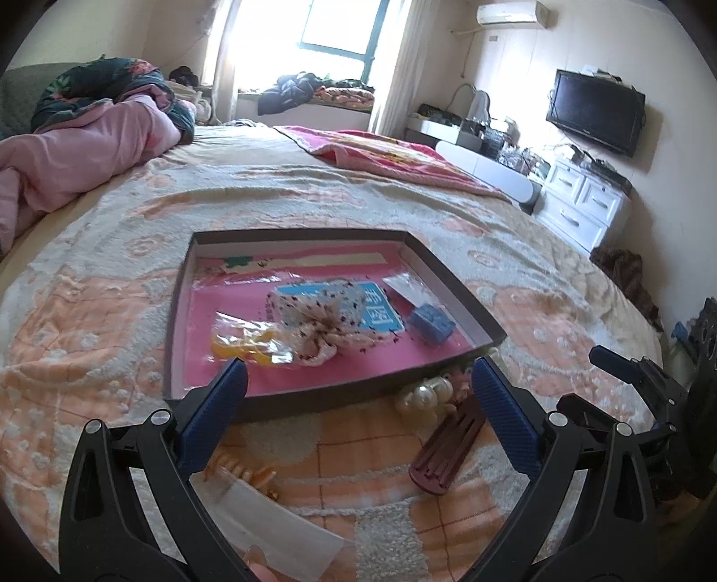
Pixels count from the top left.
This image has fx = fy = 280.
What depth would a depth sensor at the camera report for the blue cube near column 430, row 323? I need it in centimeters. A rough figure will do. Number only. 26
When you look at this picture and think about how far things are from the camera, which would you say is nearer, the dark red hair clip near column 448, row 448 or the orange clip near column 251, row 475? orange clip
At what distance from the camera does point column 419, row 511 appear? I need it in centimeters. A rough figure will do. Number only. 13
